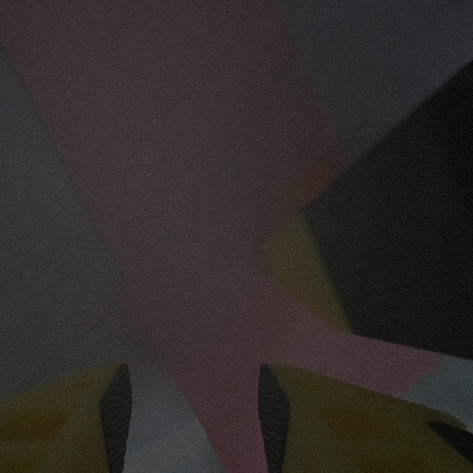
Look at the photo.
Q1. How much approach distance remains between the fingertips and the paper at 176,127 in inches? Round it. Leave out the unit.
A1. 3

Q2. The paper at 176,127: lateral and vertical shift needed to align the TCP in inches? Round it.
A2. 0 to the left, 2 up

